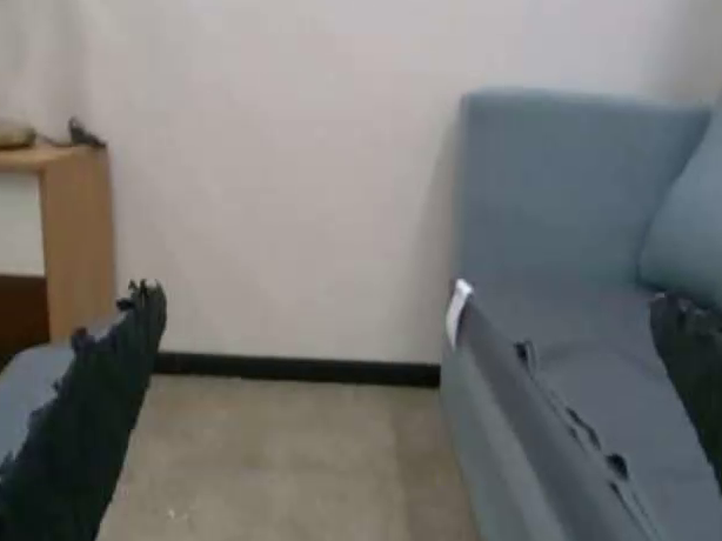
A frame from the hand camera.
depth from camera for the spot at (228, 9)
1322 millimetres
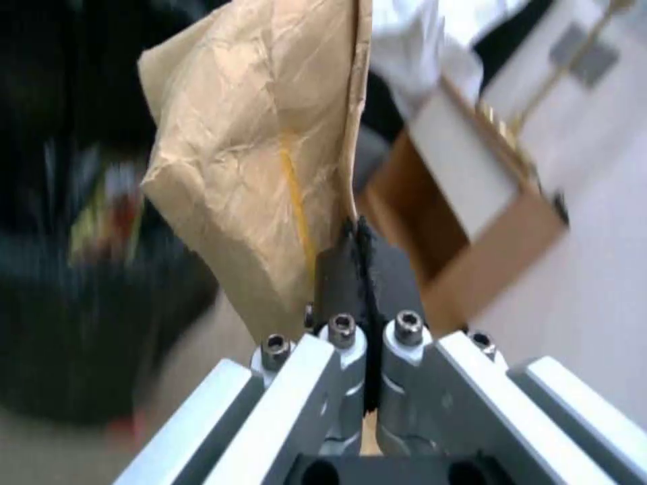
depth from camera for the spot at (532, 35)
1134 millimetres
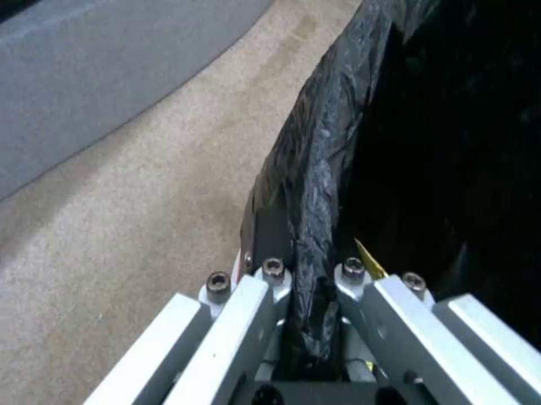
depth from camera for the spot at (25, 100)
364 millimetres
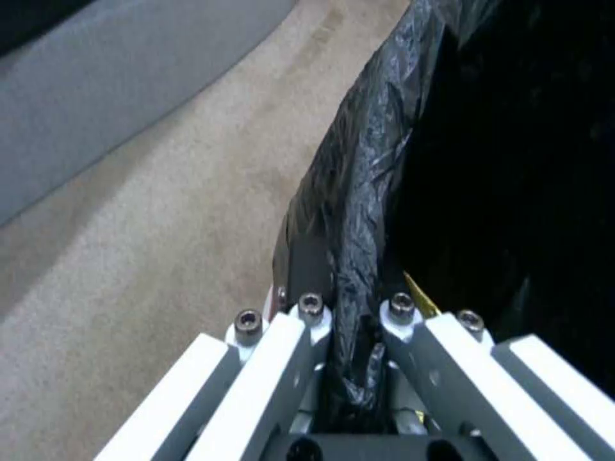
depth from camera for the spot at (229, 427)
61 millimetres
